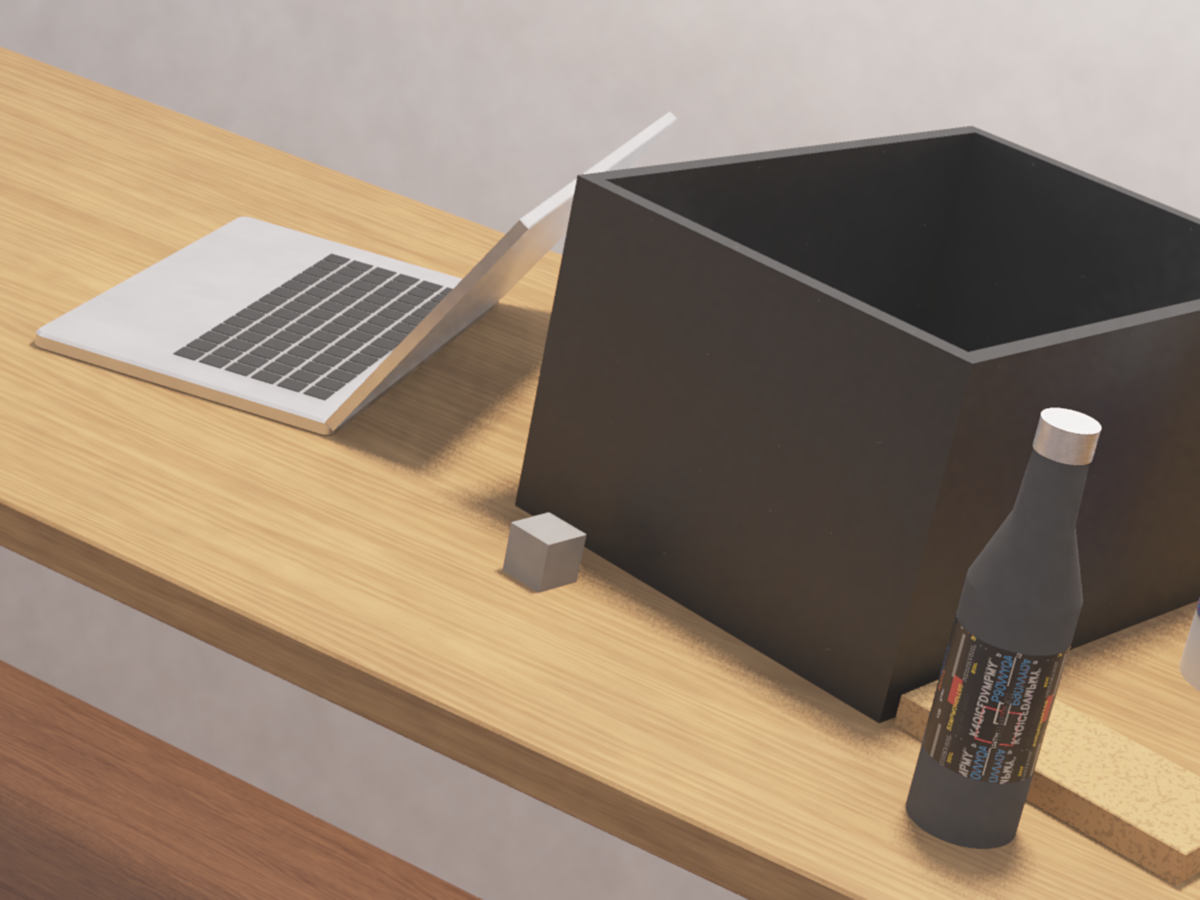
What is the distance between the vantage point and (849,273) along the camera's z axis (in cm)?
177.0

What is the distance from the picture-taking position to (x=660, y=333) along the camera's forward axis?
1.518 meters

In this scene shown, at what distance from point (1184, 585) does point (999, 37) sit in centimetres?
72.4

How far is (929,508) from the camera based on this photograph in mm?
1401

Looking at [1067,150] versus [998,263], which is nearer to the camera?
[998,263]

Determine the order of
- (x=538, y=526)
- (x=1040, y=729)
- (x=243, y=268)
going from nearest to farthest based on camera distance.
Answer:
1. (x=1040, y=729)
2. (x=538, y=526)
3. (x=243, y=268)

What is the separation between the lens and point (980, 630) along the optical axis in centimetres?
130.3

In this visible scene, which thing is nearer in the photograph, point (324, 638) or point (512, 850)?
point (324, 638)

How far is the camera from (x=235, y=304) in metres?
1.824

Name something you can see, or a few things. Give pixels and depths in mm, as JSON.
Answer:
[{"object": "bottle", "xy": [1007, 651], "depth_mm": 1298}]

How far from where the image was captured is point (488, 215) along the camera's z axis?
2546 mm

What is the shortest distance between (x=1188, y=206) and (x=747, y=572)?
0.850m

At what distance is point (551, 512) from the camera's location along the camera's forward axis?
1606 mm

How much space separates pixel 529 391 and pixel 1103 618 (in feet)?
1.446

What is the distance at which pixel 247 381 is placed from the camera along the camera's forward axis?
170.1 cm

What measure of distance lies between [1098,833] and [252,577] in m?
0.490

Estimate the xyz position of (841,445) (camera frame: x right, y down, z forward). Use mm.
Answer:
(134, -2, 1436)

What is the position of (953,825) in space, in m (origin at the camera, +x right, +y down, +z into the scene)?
(0.183, 0.194, 1.339)
